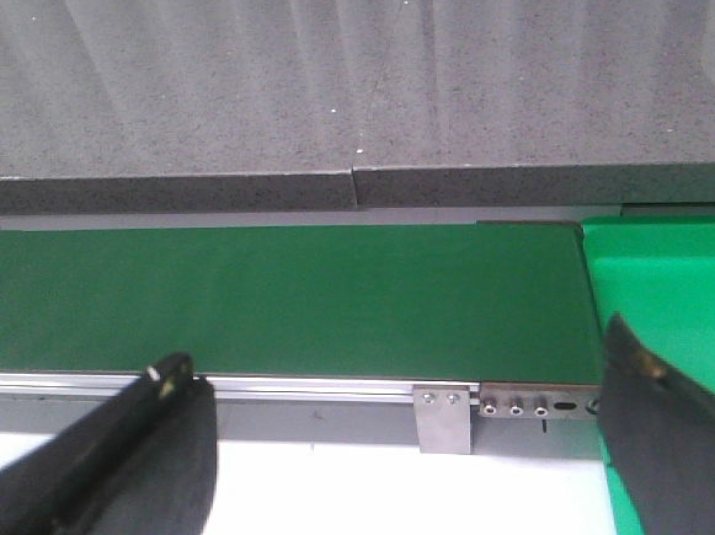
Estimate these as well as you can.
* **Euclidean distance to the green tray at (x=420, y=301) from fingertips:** 30cm
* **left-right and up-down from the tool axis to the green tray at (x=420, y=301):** 2cm right, then 12cm down
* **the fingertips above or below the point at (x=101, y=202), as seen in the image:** below
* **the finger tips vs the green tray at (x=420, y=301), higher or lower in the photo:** lower
